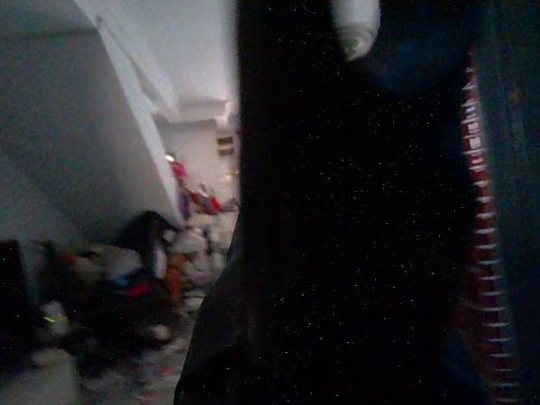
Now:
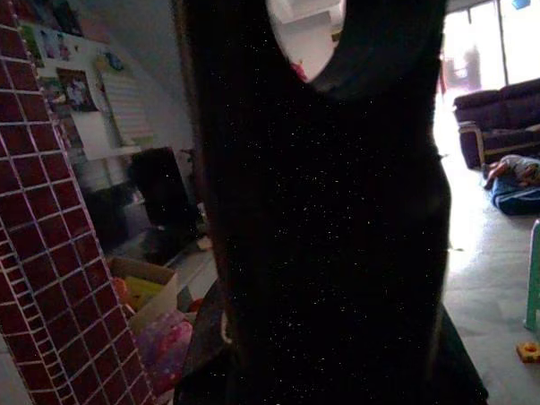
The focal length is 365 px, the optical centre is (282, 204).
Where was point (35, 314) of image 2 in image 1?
out of view
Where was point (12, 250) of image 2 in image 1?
out of view
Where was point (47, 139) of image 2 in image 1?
out of view
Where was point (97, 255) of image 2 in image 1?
out of view
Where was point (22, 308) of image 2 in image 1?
out of view
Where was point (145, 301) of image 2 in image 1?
out of view
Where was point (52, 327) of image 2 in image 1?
out of view
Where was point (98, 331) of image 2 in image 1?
out of view
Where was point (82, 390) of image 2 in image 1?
out of view
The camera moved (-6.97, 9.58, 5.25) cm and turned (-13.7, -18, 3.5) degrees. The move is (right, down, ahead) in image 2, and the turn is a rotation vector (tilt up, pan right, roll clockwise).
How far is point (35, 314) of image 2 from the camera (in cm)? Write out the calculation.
In image 1: out of view, so can't triangulate
Depth by eye ≈ 51.2 cm
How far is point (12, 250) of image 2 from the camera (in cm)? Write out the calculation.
In image 1: out of view, so can't triangulate
Depth by eye ≈ 49.7 cm
